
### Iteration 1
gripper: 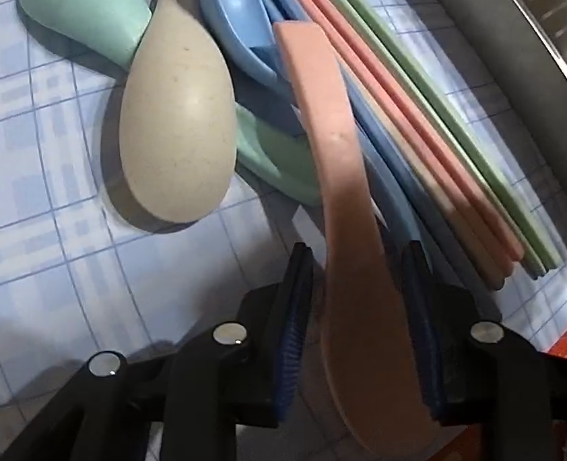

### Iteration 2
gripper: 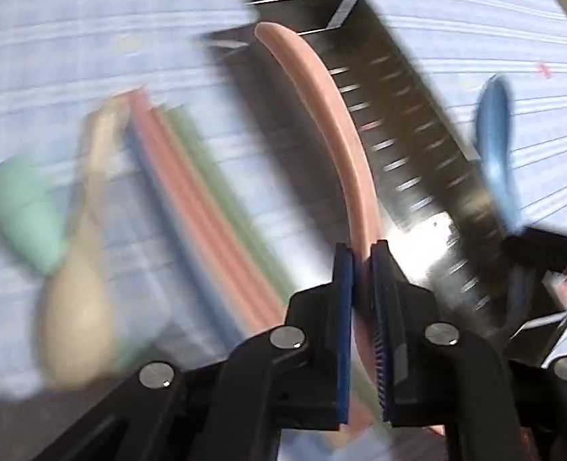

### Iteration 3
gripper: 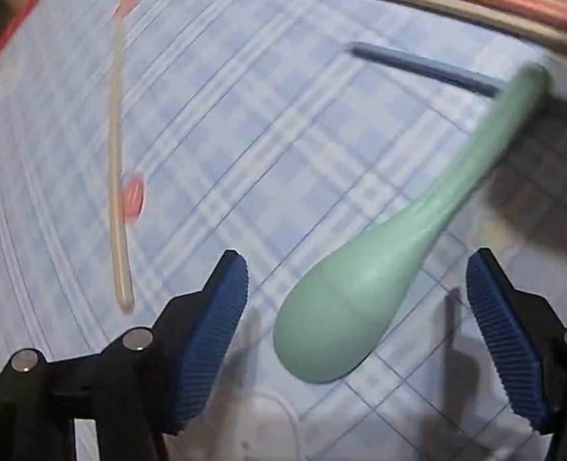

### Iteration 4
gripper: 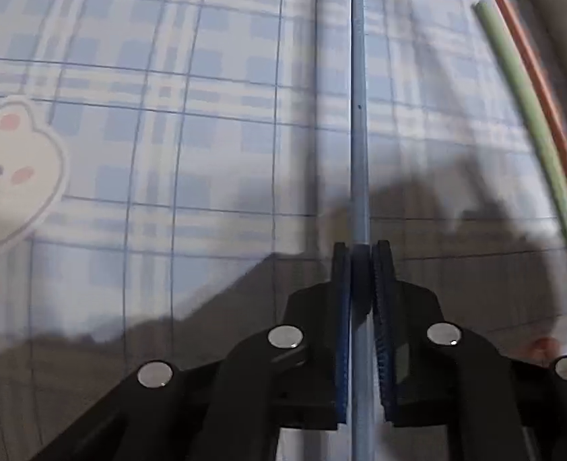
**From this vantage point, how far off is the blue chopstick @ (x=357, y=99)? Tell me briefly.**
14.3 centimetres or so.

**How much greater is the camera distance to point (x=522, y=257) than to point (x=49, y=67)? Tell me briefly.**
By about 3.7 centimetres.

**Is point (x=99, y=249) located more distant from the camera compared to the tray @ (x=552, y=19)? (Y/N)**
N

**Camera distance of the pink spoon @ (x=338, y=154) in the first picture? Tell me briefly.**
11.6 centimetres, roughly.

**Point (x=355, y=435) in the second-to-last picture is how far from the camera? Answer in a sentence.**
Point (x=355, y=435) in the second-to-last picture sits about 14.2 centimetres away.

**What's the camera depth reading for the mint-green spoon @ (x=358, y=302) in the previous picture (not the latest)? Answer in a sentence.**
I'd estimate 14.1 centimetres.

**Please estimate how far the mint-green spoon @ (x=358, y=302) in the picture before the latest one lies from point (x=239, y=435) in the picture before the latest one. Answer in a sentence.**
It's about 8.0 centimetres.

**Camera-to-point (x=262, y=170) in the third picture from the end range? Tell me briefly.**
About 24.1 centimetres from the camera.

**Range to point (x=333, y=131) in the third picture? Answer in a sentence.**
Its depth is about 16.9 centimetres.

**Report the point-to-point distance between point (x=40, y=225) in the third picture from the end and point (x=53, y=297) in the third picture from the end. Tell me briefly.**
Best guess: 4.0 centimetres.

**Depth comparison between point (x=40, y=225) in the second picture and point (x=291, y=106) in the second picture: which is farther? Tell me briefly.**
Probably point (x=291, y=106) in the second picture.

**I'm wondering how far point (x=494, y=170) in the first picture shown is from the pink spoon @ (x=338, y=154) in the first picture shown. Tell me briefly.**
approx 8.8 centimetres

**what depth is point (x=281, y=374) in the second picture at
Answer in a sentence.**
It's about 8.0 centimetres away.

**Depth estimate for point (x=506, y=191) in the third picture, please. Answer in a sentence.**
It's roughly 13.5 centimetres from the lens.

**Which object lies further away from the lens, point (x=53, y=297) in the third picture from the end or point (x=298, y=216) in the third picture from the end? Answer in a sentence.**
Point (x=298, y=216) in the third picture from the end is deeper.

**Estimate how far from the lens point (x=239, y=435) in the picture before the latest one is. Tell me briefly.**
16.1 centimetres from the camera.

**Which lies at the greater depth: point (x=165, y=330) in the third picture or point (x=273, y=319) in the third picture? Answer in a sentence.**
Point (x=273, y=319) in the third picture is deeper.

